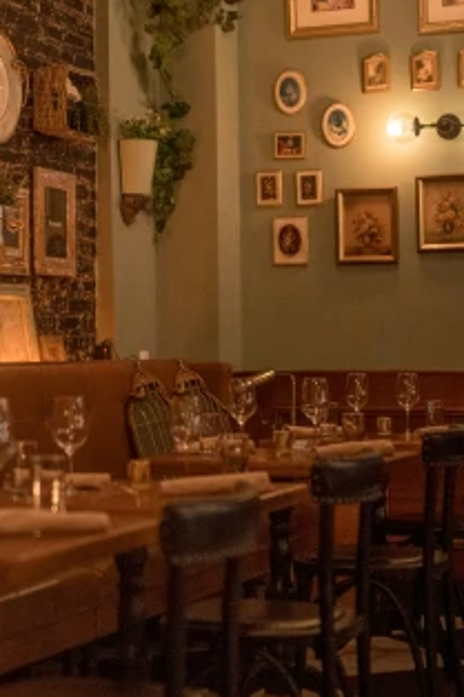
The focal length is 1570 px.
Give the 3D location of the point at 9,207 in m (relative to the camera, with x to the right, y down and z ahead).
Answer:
(-0.92, -0.58, 6.46)

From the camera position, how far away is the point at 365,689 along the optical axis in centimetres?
398

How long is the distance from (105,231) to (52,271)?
0.74 metres

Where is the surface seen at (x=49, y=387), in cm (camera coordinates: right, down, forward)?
(-67, 14, 574)

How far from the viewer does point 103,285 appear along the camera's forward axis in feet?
24.9

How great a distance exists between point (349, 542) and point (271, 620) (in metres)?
3.80

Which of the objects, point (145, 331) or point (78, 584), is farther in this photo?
point (145, 331)

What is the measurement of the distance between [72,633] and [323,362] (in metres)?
3.92

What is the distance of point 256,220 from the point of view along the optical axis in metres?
8.46

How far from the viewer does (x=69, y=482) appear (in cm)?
340

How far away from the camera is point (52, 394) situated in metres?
5.75

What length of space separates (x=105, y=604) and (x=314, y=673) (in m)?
1.00

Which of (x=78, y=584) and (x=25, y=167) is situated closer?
(x=78, y=584)

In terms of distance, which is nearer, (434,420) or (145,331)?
(434,420)

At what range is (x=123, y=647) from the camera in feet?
10.3

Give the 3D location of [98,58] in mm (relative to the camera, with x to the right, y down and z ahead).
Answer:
(-646, -1409, 7597)

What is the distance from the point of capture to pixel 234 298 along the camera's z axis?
843 centimetres

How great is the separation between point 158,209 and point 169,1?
107cm

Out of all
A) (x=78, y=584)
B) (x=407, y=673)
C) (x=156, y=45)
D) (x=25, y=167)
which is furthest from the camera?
(x=156, y=45)

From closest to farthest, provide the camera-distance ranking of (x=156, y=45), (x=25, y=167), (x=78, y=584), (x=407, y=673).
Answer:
(x=78, y=584) < (x=407, y=673) < (x=25, y=167) < (x=156, y=45)

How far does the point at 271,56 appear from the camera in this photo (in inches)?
333

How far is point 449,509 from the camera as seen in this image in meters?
5.12

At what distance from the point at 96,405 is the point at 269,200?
8.98 feet
